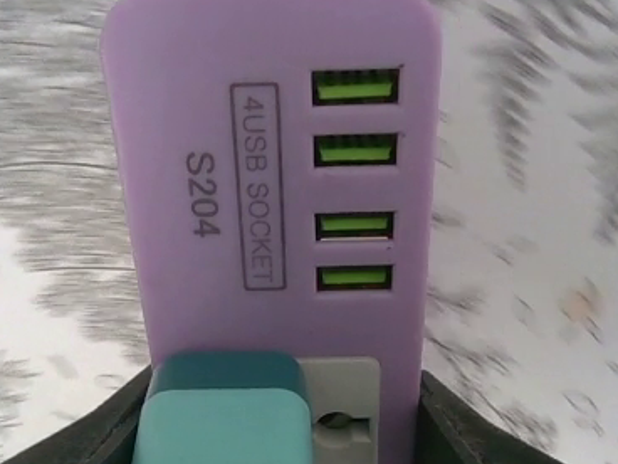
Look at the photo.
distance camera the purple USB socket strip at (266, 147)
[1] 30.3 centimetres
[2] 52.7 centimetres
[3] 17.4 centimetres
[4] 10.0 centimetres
[4] 10.0 centimetres
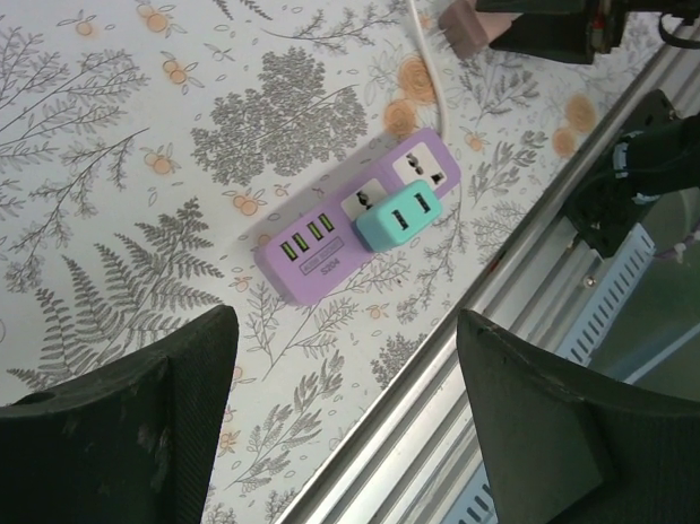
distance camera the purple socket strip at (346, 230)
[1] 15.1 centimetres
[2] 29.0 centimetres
[2] 29.0 centimetres
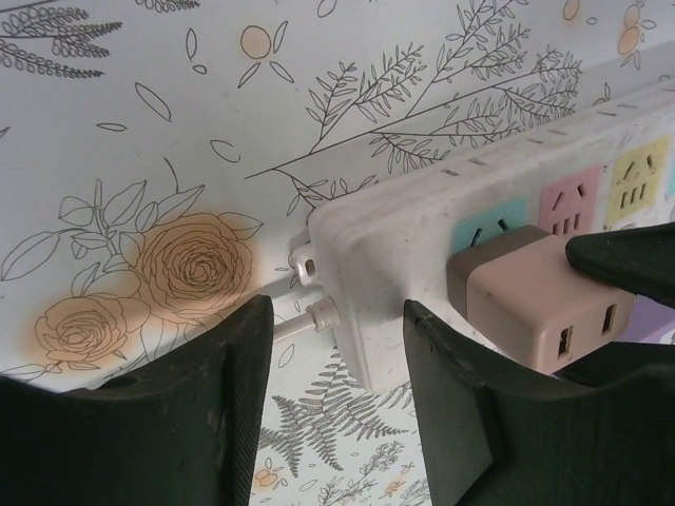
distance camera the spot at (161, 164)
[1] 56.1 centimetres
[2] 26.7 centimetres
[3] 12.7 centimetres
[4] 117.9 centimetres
[3] 12.7 centimetres
